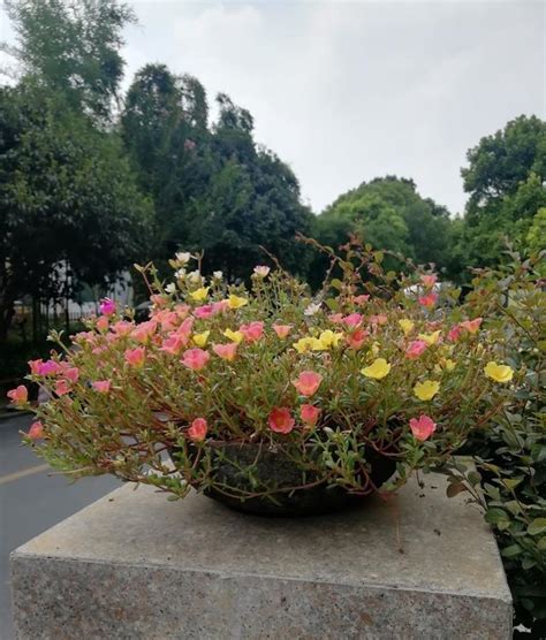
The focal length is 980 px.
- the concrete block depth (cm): 102.5
